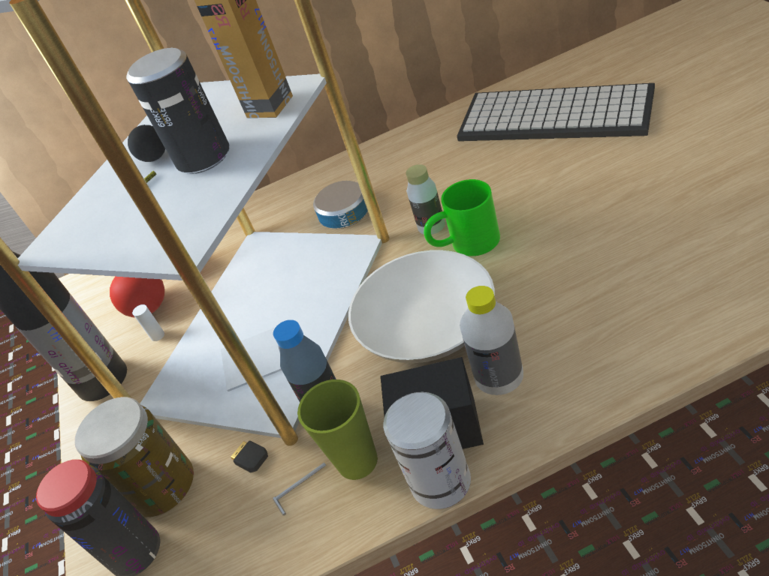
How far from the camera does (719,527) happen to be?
1471mm

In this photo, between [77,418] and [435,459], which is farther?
[77,418]

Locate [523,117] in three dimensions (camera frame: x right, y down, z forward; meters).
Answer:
(0.229, -0.280, 1.200)

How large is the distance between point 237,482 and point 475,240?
441 millimetres

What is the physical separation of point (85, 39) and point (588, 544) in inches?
52.42

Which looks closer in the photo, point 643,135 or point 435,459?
point 435,459

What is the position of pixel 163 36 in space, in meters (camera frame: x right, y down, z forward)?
(-0.354, -0.404, 1.171)

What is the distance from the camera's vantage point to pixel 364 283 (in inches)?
38.27

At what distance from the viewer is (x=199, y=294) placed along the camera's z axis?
2.275ft

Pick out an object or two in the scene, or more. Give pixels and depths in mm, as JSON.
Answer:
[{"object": "can", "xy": [340, 205], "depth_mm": 1127}, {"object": "bowl", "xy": [415, 305], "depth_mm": 976}]

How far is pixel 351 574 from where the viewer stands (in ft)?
2.500

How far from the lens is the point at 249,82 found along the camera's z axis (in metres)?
0.835

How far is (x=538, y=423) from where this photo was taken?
2.639 feet

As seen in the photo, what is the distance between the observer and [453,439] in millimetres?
708

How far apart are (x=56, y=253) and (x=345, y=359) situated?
0.366 m

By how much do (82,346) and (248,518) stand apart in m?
0.284

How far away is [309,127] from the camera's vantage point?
1.359 meters

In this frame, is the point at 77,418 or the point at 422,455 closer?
the point at 422,455
